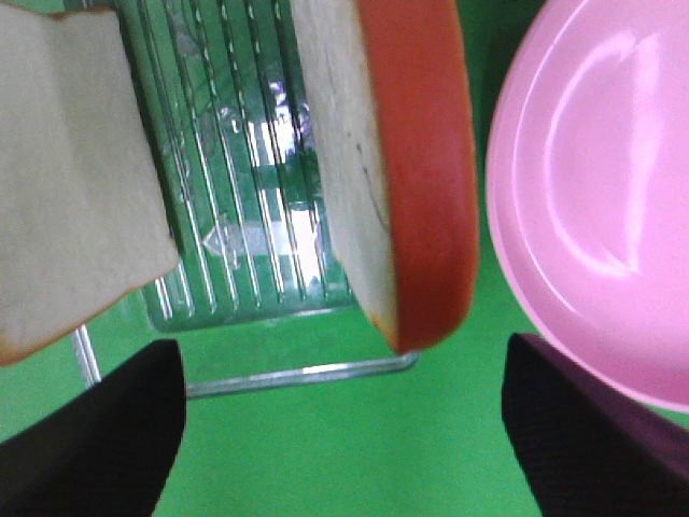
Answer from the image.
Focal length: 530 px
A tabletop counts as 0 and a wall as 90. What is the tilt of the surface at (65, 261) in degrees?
83°
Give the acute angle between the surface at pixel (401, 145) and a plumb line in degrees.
84°
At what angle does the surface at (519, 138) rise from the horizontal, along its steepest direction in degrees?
36°
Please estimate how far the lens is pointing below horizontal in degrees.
72°
